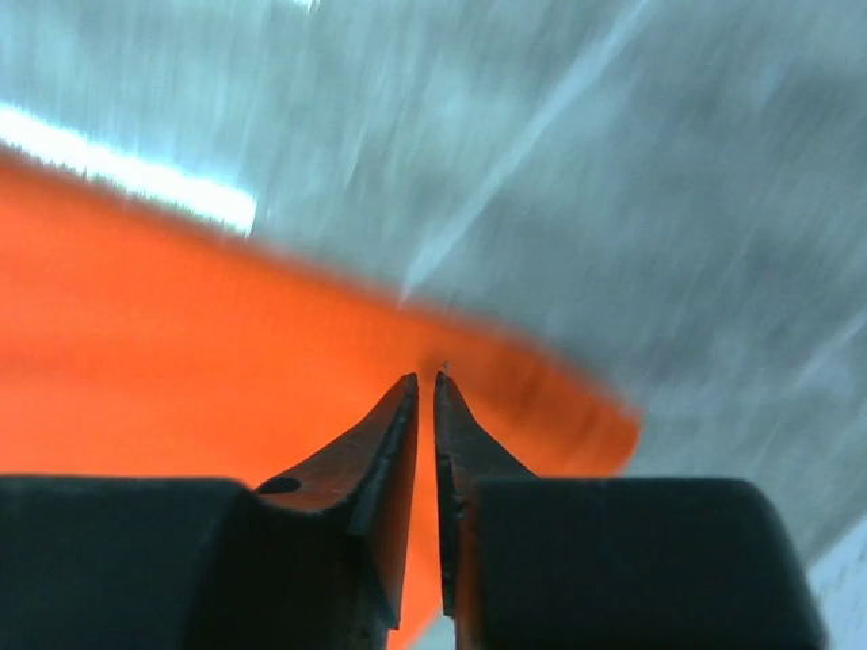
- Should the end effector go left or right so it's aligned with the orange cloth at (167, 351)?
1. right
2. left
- 2
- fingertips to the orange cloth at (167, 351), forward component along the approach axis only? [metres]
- 0.011 m
